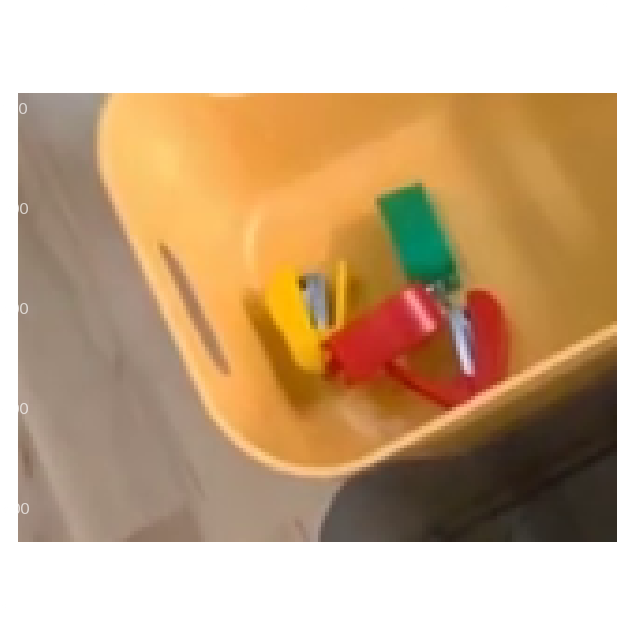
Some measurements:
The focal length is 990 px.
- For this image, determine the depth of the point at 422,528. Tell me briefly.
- I'd estimate 12.7 inches.
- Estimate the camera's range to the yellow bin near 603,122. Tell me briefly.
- 13.9 inches, roughly.
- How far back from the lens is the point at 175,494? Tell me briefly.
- That's 13.8 inches.
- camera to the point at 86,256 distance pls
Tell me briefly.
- The camera is 15.4 inches from the point at 86,256.
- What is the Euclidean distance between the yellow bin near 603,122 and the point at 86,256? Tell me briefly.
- About 7.6 inches, straight-line.
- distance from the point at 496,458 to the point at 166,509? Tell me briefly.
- Approximately 4.4 inches.
